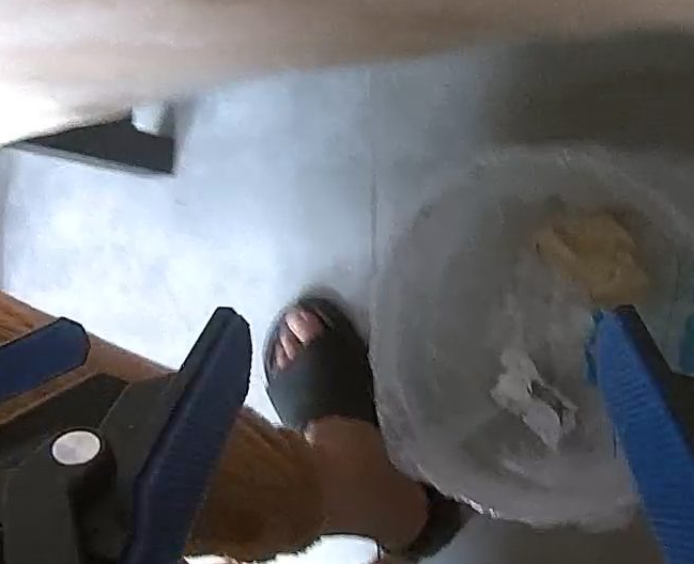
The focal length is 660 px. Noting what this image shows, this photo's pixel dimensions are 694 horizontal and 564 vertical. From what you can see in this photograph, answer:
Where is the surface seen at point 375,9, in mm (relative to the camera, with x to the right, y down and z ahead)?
(9, -97, 219)

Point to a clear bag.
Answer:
[563,163]

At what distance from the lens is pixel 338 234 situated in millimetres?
671

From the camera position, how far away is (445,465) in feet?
1.482

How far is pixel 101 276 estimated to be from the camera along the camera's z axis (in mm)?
907

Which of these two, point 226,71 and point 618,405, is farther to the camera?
point 226,71

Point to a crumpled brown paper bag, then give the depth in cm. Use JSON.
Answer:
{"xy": [585, 255], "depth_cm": 48.2}

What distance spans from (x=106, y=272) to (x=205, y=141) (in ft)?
0.865

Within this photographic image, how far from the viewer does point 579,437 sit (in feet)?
1.599

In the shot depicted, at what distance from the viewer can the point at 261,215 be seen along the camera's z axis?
0.732 metres

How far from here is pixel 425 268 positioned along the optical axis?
0.471 meters

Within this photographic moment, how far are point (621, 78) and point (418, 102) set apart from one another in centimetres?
20.0

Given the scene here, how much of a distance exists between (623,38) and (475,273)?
0.240 m

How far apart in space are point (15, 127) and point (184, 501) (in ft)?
1.420

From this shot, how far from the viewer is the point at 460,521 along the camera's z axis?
1.939ft

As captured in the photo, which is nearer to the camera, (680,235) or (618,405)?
(618,405)

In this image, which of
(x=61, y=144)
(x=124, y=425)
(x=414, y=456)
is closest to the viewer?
(x=124, y=425)

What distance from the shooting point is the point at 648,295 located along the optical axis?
1.564 ft

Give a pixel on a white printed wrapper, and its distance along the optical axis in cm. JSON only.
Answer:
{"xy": [536, 394], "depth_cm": 51.5}

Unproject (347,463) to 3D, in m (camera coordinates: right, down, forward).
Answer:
(-0.002, 0.152, 0.535)
